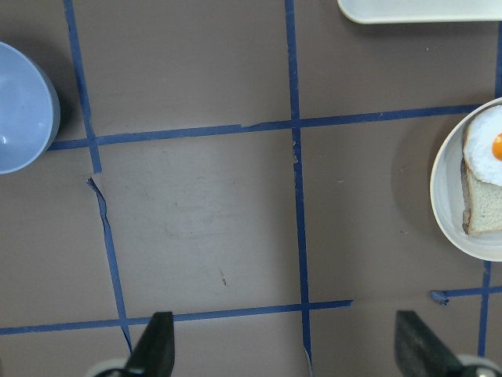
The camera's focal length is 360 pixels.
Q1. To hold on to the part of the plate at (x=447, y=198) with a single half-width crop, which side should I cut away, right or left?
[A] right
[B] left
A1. B

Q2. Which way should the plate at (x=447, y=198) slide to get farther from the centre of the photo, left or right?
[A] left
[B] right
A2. B

